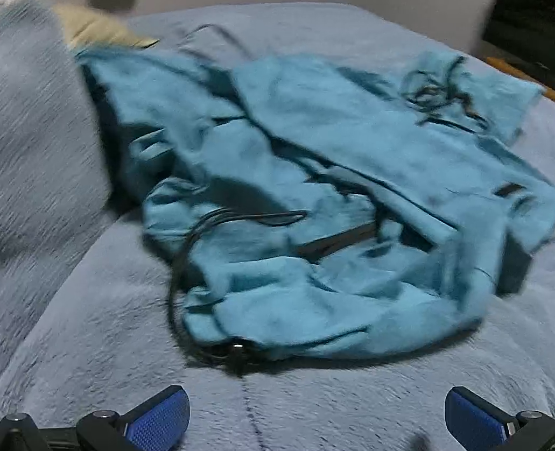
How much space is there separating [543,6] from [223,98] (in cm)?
198.1

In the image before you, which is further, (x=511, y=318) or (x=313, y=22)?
(x=313, y=22)

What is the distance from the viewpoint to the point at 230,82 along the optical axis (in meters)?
0.653

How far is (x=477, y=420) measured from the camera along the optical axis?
9.3cm

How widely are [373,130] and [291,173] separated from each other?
19.7cm

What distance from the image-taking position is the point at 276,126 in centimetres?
61.3

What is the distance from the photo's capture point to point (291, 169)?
0.540 meters

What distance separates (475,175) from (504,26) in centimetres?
185.5

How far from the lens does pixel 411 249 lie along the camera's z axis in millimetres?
437

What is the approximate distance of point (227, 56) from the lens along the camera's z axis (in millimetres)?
757

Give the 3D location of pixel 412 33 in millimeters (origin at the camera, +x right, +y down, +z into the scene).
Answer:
(474, -735, 1315)

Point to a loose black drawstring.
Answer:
(177, 276)

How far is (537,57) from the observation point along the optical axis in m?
1.706

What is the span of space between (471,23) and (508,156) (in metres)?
1.976

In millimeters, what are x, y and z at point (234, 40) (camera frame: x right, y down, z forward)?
(-100, -407, 809)

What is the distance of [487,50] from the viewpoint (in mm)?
2046

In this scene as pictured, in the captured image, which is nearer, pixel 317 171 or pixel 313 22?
pixel 317 171

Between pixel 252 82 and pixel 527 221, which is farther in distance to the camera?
pixel 252 82
